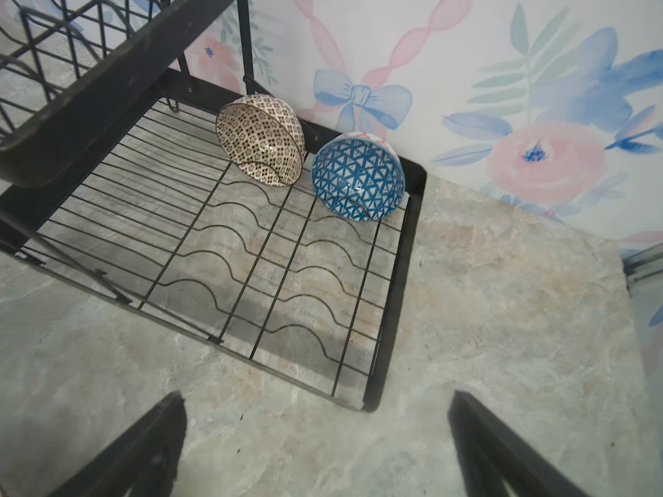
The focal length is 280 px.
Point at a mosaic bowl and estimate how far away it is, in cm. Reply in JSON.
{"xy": [258, 126], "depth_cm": 37.8}
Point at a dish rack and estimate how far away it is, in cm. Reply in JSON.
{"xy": [129, 209], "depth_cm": 35.8}
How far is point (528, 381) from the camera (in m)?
0.334
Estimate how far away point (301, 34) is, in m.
0.363
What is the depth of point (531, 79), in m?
0.318
